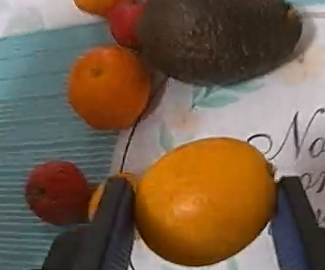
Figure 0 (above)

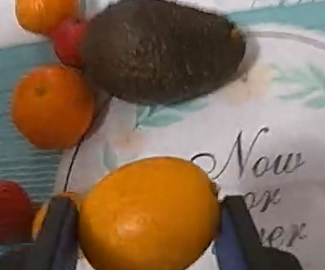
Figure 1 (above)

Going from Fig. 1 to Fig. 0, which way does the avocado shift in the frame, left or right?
right
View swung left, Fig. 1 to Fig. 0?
yes
